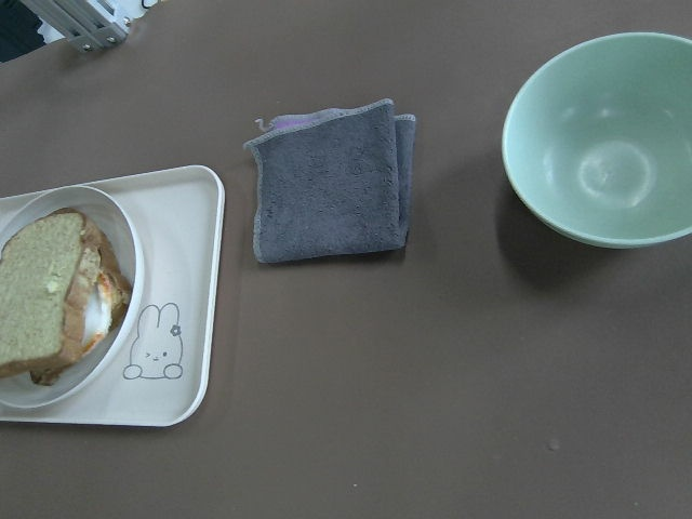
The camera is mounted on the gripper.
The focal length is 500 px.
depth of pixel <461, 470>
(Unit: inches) roughly 12.7 inches
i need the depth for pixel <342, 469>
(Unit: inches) roughly 13.7 inches
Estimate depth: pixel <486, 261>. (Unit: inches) roughly 13.9 inches
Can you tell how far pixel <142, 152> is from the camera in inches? roughly 19.7 inches
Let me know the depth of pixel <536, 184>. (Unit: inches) roughly 13.0 inches
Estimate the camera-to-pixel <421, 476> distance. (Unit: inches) roughly 13.0 inches
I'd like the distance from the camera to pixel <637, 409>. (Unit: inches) roughly 11.8 inches
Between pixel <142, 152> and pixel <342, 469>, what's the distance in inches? roughly 14.1 inches
